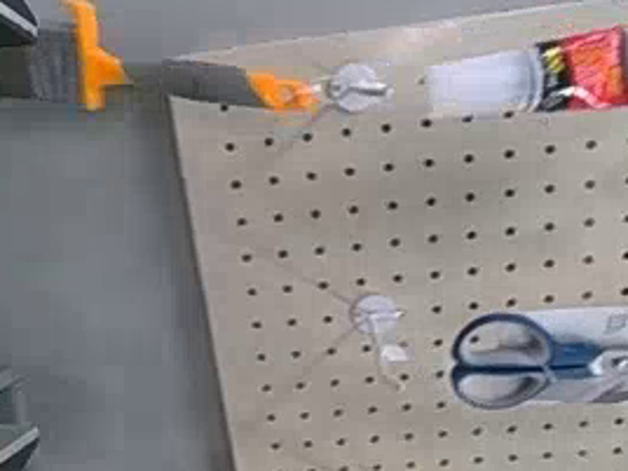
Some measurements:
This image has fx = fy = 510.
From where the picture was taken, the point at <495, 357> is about 323 mm away.
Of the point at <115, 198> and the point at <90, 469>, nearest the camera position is the point at <115, 198>.
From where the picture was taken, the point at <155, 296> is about 438 mm away.
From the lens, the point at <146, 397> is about 466 mm away.
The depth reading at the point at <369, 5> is 378 mm.
